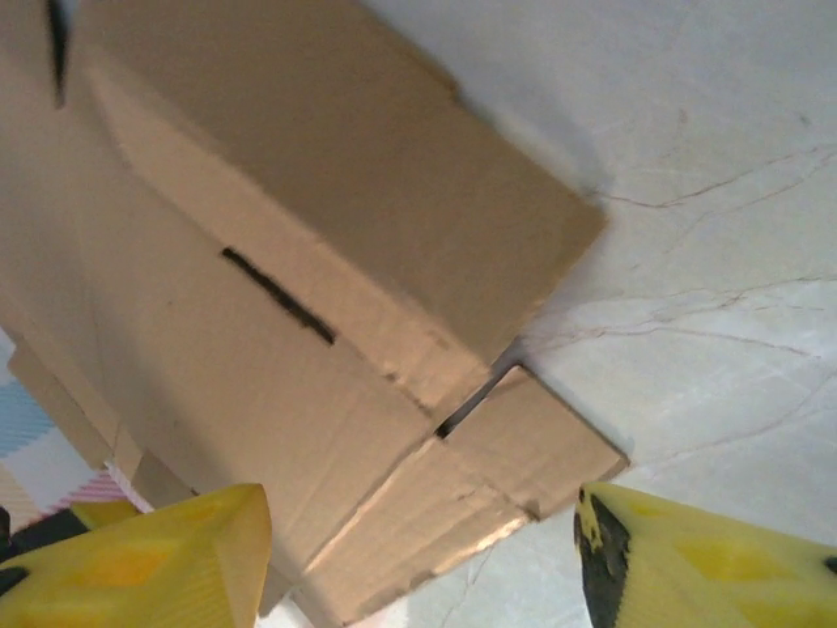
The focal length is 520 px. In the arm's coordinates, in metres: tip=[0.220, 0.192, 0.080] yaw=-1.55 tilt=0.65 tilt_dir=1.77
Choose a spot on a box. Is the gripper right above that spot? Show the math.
Box: pixel (277, 262)
Spot straight below the gripper: (572, 333)
Gap right in the picture ≈ -0.104 m
Gap up in the picture ≈ -0.003 m
Picture right, in the arm's axes = (cos(yaw), sin(yaw)) = (cos(-1.55), sin(-1.55)) = (0.021, -1.000)
Picture up, in the arm's axes = (-sin(yaw), cos(yaw)) = (1.000, 0.021)
Move = gap right × picture right + gap up × picture up = -0.104 × (0.021, -1.000) + (-0.003) × (1.000, 0.021) = (-0.005, 0.104) m
New position = tip + move = (0.220, 0.192) + (-0.005, 0.104) = (0.215, 0.296) m
Distance to move = √((-0.005)² + 0.104²) = 0.104 m
Lined up (within 0.02 m)? 0.104 ≥ 0.02, so no
